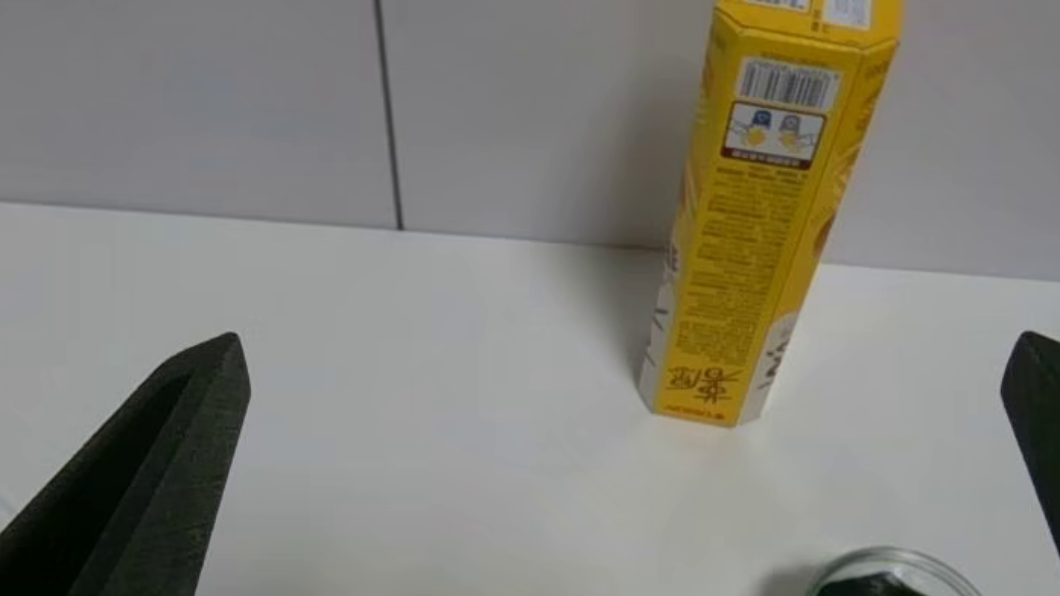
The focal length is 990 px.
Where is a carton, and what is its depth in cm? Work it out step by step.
Location: (773, 187)
Endpoints: (684, 166), (842, 201)
Span in the image = √((842 - 684)² + (201 - 166)²) = 162 px
Actual span ≈ 5.9 cm
Distance from the camera = focal length × actual span / span in the image = 990 × 5.9 / 162 = 36.1 cm
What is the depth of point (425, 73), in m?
0.464
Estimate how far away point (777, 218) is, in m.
0.367
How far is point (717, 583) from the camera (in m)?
0.435
